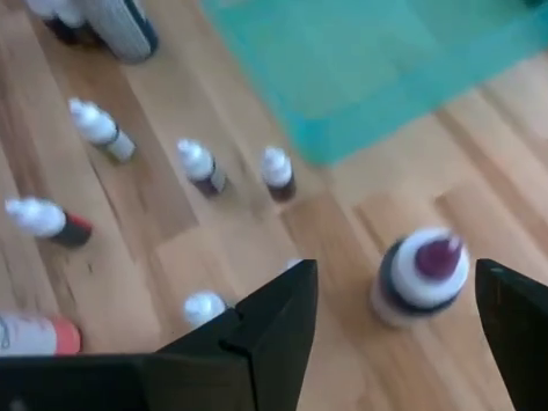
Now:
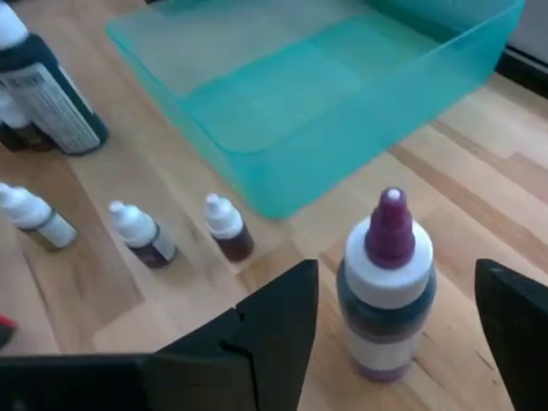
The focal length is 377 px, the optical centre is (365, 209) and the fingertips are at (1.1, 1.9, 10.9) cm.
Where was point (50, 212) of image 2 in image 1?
[116, 130]
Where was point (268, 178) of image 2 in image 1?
[320, 138]
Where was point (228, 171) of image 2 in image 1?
[283, 118]
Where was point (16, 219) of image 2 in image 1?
[89, 137]
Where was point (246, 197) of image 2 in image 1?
[294, 143]
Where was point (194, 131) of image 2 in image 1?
[252, 71]
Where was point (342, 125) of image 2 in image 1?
[398, 95]
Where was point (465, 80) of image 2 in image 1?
[525, 48]
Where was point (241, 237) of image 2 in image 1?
[288, 186]
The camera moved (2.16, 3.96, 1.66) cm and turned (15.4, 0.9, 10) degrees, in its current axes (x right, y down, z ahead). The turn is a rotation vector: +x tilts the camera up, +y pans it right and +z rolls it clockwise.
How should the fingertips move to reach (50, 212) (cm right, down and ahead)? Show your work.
Match in image 1: (116, 130)
Lens distortion: small
With the camera's turn undone = (116, 130) rotated by (-15.4, -0.9, -10) degrees = (107, 277)
Disparity in y = 277 - 212 = 65 px
Pixels from centre = 277 - 209 = 68 px
Depth = (focal length × move down - pixels from centre × move ahead) / disparity = (377 × 3.96 - 68 × 1.66) / 65 = (1492.92 - 112.88) / 65 = 1380.04 / 65 = 21.2 cm
Right of the camera ≈ -18.0 cm
Down from the camera ≈ 0.2 cm
From the fingertips = (right, down, depth) - fingertips = (-18.0, 0.2, 21.2) - (1.1, 1.9, 10.9) = (-19.1, -1.7, 10.3) cm
Between the fingers? no
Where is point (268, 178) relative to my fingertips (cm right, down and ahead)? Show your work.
Match in image 1: (320, 138)
Lens distortion: small
With the camera's turn undone = (320, 138) rotated by (-15.4, -0.9, -10) degrees = (312, 249)
Disparity in y = 249 - 178 = 71 px
Pixels from centre = 249 - 209 = 40 px
Depth = (focal length × move down - pixels from centre × move ahead) / disparity = (377 × 3.96 - 40 × 1.66) / 71 = (1492.92 - 66.4) / 71 = 1426.52 / 71 = 20.1 cm
Right of the camera = (x - centre x) × depth / focal length = (268 - 365) × 20.1 / 377 = -5.2 cm
Down from the camera = (y - centre y) × depth / focal length = (178 - 209) × 20.1 / 377 = -1.7 cm
From the fingertips = (right, down, depth) - fingertips = (-5.2, -1.7, 20.1) - (1.1, 1.9, 10.9) = (-6.3, -3.6, 9.2) cm
Between the fingers? no
